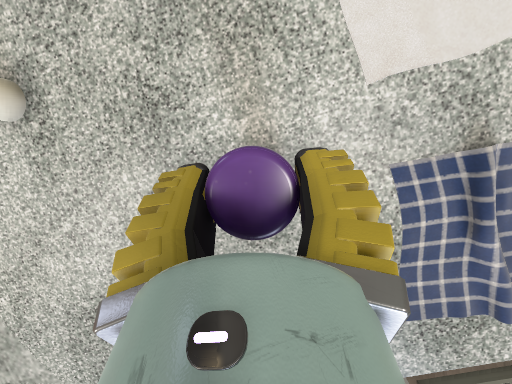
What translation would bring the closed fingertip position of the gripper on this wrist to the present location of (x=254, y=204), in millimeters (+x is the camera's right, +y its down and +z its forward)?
(0, 6, -17)

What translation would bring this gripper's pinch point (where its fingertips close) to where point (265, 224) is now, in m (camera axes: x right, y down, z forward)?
(0.005, 0.016, -0.017)

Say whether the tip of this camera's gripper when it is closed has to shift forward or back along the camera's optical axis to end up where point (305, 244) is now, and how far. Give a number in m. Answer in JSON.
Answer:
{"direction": "back", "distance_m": 0.049}

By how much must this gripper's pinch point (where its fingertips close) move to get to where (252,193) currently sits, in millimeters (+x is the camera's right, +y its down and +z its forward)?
(-1, 1, -18)

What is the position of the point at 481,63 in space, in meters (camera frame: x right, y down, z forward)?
(0.265, -0.151, 0.256)

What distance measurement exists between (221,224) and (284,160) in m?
0.04

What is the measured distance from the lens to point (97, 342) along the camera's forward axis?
357 mm

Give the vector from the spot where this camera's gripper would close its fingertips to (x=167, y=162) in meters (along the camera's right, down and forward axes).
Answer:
(-0.121, -0.040, 0.182)

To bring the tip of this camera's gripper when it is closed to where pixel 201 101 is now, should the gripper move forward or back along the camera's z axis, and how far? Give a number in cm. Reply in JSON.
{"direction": "forward", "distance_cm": 16.6}

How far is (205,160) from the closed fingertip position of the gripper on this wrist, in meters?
0.20

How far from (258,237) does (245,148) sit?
4.2 centimetres

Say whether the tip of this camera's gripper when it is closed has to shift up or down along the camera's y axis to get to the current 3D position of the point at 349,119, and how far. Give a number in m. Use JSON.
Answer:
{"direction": "up", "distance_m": 0.091}

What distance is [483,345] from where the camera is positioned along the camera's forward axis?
1.019 ft

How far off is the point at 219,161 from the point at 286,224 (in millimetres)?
43

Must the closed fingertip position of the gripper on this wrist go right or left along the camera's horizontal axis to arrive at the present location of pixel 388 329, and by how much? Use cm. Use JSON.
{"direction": "right", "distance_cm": 3.4}

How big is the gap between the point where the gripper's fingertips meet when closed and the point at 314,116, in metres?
0.20

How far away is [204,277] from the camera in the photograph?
43 mm

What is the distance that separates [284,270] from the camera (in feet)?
0.14

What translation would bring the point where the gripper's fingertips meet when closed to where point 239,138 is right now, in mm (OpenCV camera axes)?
(-21, -70, 170)

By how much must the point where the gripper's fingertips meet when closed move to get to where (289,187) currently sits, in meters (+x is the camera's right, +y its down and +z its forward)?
(0.016, -0.001, -0.020)
